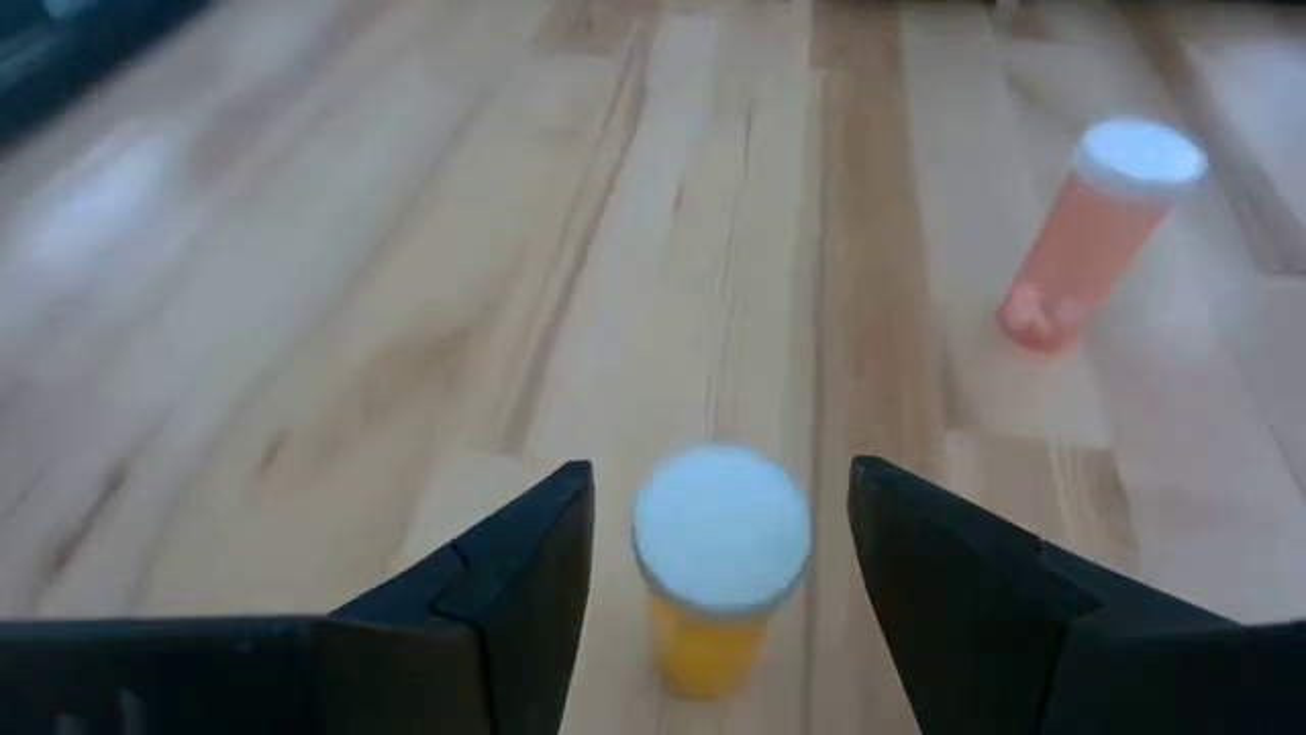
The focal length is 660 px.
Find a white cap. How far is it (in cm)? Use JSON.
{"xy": [723, 519], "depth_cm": 9.6}
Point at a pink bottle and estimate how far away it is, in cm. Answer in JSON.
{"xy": [1139, 164], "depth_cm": 15.1}
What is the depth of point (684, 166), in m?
0.256
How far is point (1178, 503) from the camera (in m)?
0.164
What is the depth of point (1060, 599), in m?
0.061
